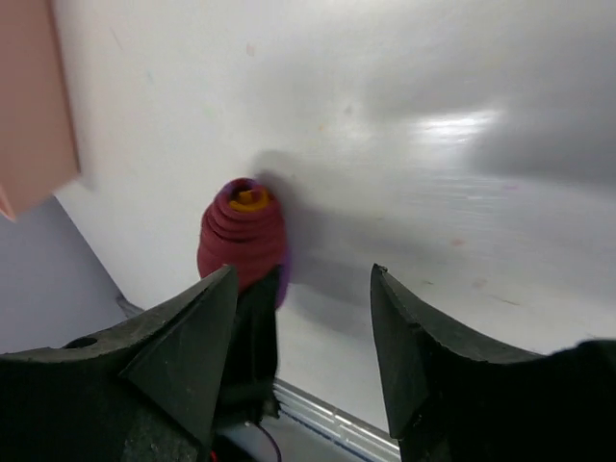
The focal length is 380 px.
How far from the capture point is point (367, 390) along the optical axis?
34.4 cm

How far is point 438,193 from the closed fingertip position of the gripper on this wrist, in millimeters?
82

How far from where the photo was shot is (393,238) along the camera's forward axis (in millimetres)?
218

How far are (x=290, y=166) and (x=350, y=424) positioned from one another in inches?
12.09

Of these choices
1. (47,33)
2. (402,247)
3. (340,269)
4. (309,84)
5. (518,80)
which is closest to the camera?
(518,80)

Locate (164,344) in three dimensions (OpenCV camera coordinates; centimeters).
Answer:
(-3.2, 2.4, 8.0)

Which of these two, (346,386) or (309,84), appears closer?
(309,84)

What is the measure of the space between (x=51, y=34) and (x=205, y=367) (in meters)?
0.319

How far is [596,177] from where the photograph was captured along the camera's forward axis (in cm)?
14.0

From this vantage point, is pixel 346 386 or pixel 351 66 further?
pixel 346 386

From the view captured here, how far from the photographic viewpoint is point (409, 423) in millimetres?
83

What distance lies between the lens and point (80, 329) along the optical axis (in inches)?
26.08

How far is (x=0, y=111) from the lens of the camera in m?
0.299

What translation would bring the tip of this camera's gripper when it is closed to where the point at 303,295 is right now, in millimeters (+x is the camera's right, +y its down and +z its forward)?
(-4, 37, 163)

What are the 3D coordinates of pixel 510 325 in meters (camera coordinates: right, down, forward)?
(0.106, 0.053, 0.204)

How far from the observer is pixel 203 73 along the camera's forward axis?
0.754 feet

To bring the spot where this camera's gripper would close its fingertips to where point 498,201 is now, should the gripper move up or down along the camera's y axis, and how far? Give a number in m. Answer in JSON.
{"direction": "up", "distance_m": 0.031}

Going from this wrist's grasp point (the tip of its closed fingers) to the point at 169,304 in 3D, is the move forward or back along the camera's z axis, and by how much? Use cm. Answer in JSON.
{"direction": "back", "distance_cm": 4.7}

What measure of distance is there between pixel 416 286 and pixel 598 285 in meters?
0.091

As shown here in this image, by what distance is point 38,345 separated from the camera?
0.614 meters

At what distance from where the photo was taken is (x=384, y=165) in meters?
0.192

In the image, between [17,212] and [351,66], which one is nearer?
[351,66]

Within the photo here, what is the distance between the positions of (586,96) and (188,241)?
1.120ft

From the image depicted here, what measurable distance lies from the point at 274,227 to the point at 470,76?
0.140m

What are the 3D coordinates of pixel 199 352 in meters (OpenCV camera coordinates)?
(-0.031, 0.034, 0.102)

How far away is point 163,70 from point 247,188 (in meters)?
0.099

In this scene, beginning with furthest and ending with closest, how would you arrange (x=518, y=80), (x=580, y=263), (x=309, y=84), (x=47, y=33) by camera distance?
(x=47, y=33) > (x=309, y=84) > (x=580, y=263) > (x=518, y=80)
